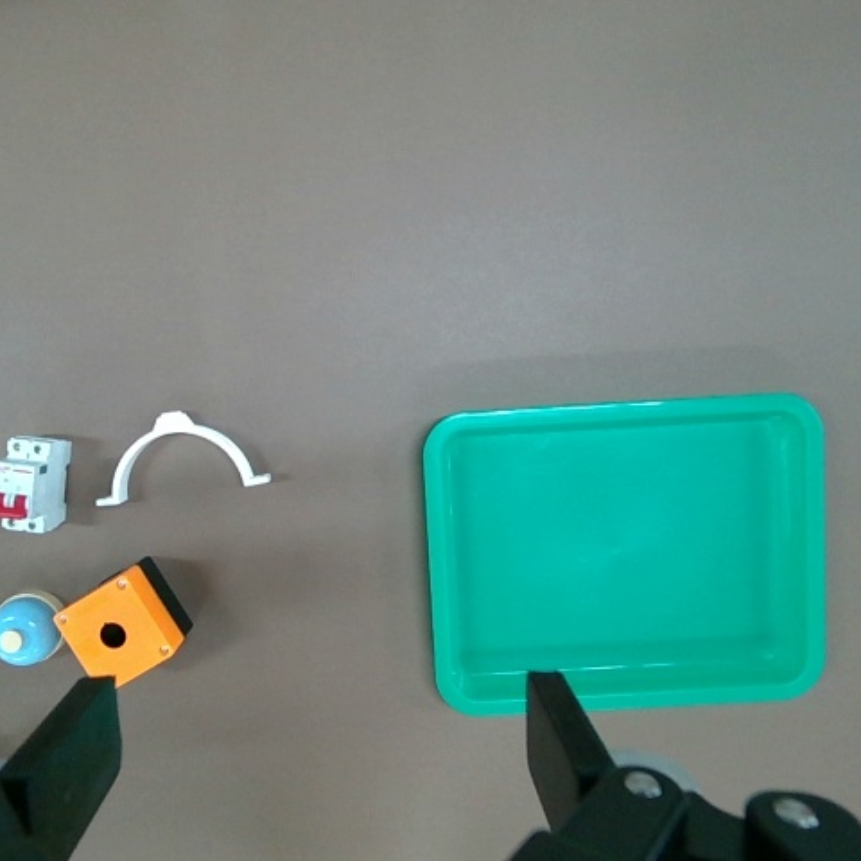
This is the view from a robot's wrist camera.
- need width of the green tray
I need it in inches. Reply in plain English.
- From the image, the width of the green tray is estimated at 13.1 inches.
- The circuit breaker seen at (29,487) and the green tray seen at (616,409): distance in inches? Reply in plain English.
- Measured point to point, the circuit breaker and the green tray are 19.0 inches apart.
